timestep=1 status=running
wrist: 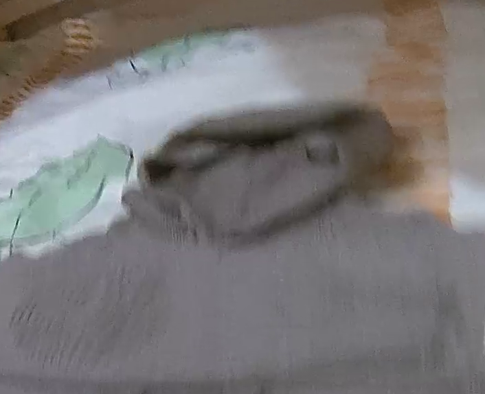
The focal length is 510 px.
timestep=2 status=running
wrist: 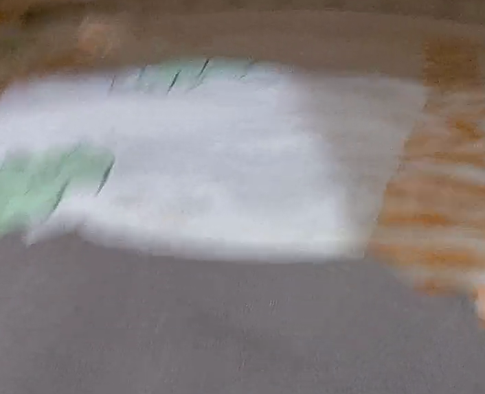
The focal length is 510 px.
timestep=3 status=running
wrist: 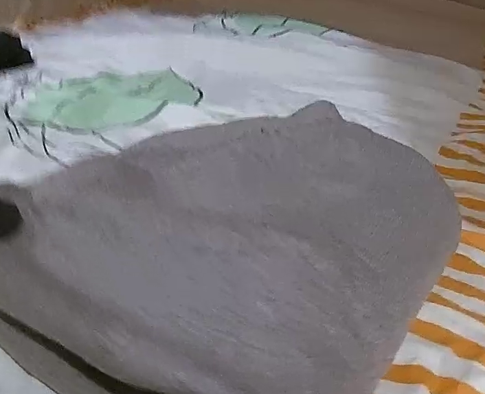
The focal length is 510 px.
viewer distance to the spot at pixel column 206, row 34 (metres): 0.87
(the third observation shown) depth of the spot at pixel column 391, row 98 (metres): 0.61
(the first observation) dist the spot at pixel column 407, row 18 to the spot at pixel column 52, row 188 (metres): 0.61
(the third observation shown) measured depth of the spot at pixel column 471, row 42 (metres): 0.93
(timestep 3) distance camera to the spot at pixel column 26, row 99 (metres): 0.60
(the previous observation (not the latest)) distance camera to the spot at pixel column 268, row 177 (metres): 0.46
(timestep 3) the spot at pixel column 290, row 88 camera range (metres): 0.64
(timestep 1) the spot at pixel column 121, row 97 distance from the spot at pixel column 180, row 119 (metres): 0.19
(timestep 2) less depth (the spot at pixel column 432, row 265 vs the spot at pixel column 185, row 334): spot at pixel column 185, row 334
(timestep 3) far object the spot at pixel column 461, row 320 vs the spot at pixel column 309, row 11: spot at pixel column 309, row 11
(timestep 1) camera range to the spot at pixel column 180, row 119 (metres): 0.70
